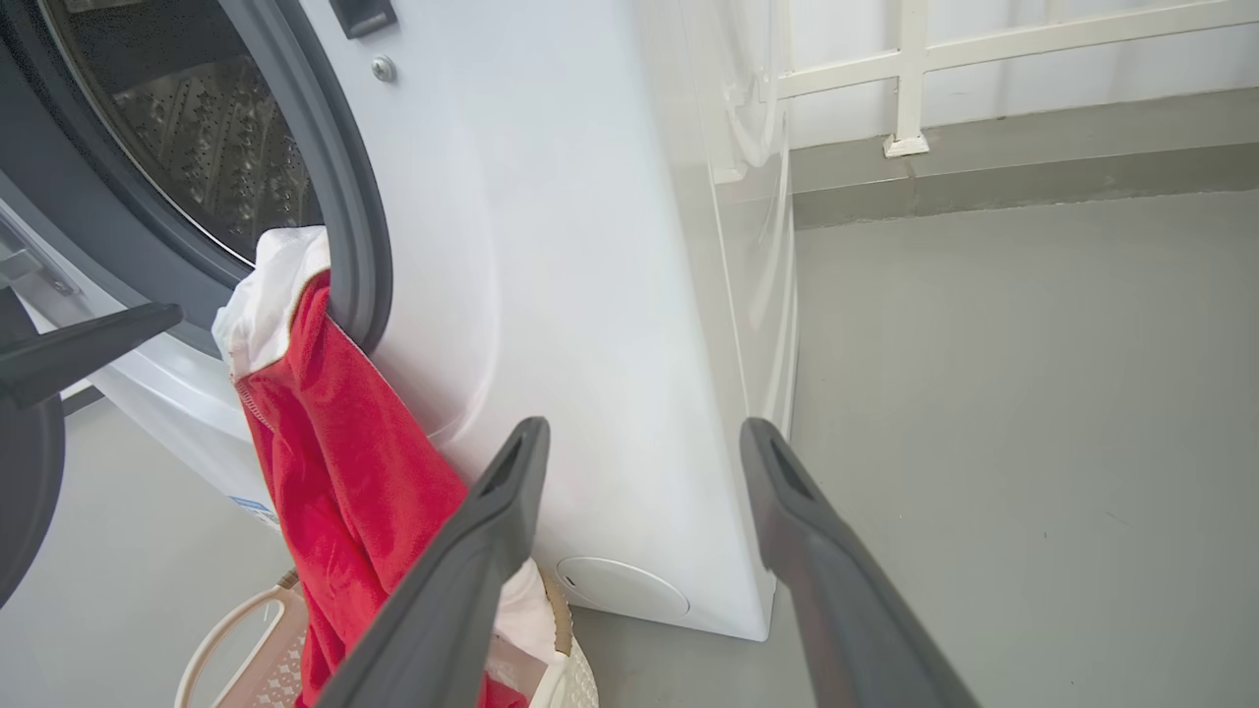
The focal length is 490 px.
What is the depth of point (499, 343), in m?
0.232
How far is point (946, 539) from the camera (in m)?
0.428
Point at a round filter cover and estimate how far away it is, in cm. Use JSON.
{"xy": [620, 589], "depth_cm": 38.5}
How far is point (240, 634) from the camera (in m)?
0.556
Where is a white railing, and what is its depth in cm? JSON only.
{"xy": [905, 79], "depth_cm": 83.9}
